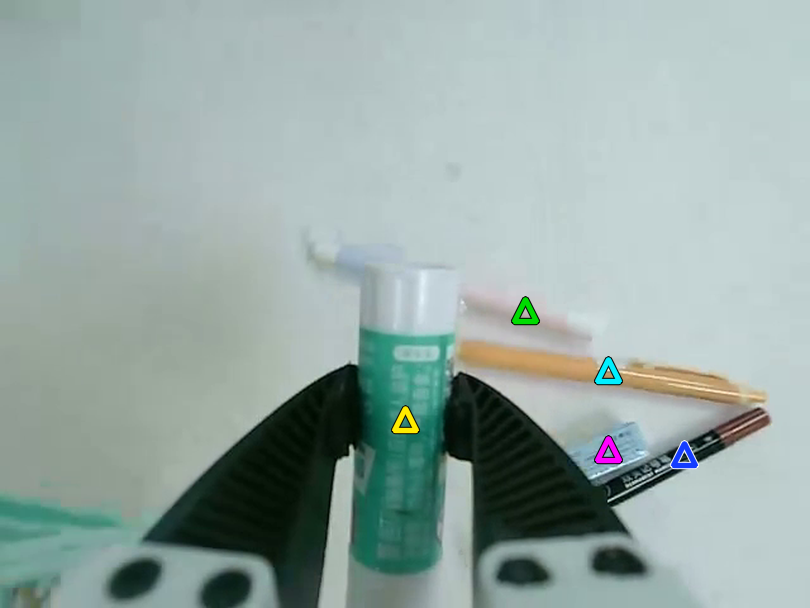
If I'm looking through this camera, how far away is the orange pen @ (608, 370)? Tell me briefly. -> Estimated at 272 mm.
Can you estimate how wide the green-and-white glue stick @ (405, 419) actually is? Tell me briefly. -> roughly 18 mm
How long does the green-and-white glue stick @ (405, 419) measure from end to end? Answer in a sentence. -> It measures roughly 71 mm.
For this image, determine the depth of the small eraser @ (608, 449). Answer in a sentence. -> It's 261 mm away.
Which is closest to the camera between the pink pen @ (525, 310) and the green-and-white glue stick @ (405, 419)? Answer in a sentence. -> The green-and-white glue stick is in front.
